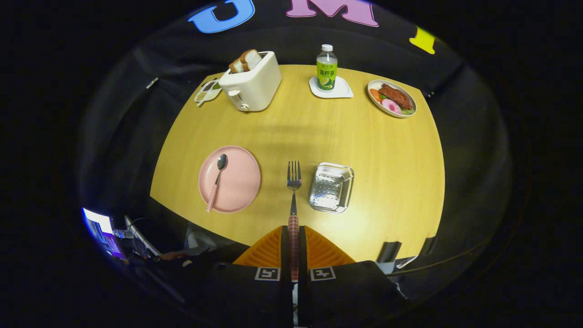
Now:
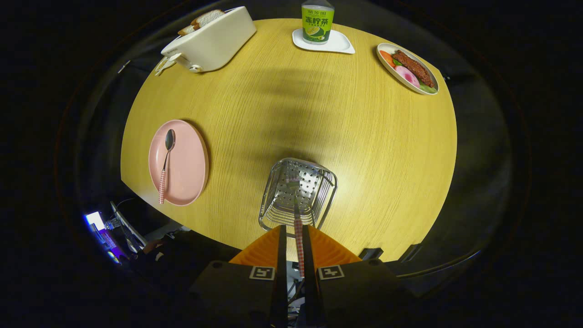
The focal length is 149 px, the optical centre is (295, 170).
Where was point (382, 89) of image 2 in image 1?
[374, 123]
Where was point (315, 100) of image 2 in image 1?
[332, 137]
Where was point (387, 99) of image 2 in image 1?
[378, 129]
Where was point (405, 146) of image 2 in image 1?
[396, 159]
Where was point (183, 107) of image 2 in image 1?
[234, 138]
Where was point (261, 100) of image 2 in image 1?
[297, 137]
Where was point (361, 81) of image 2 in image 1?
[360, 120]
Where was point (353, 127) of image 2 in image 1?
[358, 151]
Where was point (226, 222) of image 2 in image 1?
[268, 228]
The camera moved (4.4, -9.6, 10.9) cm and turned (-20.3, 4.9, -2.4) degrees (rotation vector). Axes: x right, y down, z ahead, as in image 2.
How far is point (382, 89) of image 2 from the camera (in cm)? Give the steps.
In image 1: (374, 123)
Lens distortion: too large to triangulate
Estimated depth ≈ 22.7 cm
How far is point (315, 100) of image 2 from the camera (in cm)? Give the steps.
In image 1: (332, 137)
Lens distortion: too large to triangulate
Estimated depth ≈ 24.2 cm
